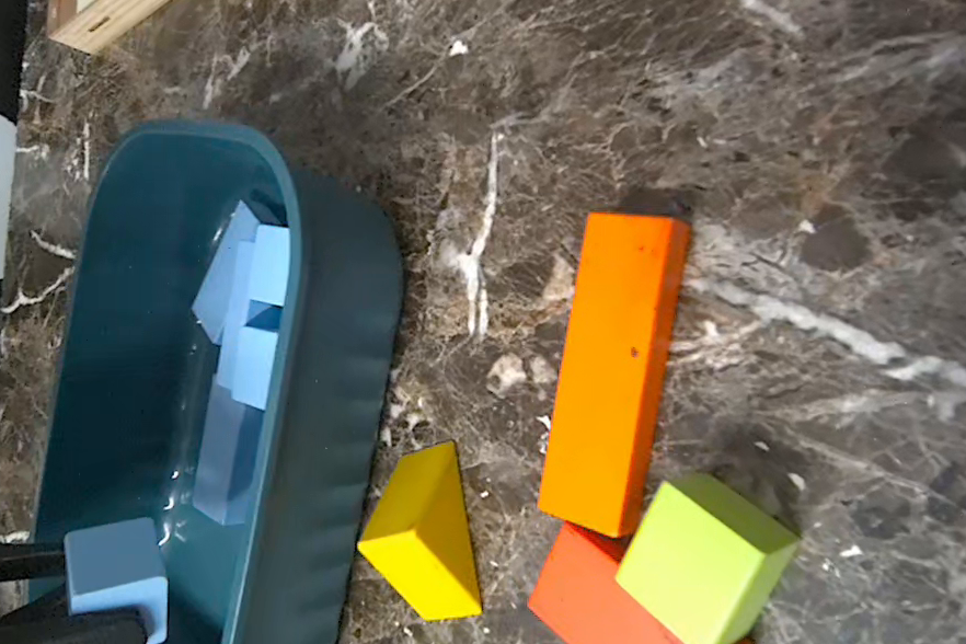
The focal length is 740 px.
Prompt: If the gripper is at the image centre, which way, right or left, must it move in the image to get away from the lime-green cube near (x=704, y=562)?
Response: left

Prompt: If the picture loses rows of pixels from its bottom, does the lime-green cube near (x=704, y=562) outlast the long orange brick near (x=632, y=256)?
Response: no

